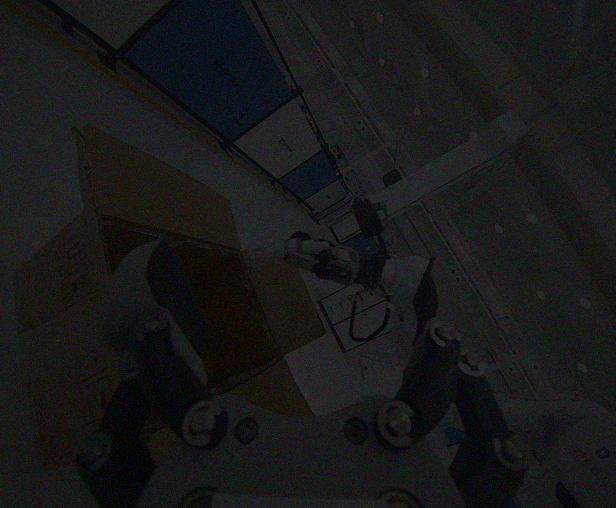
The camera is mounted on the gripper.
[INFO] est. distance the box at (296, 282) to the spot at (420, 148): 24.1 ft.
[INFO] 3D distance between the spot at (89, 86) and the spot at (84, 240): 6.2 ft.
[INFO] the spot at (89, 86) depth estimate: 4.7 ft.
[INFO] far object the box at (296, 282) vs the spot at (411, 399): The box at (296, 282).
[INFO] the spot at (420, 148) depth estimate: 22.1 ft.
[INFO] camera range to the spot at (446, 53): 16.6 ft.
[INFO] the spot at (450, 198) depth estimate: 22.7 ft.
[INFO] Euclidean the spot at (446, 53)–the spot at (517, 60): 4.4 ft.
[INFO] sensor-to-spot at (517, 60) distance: 14.2 ft.
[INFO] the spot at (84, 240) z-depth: 0.8 ft.
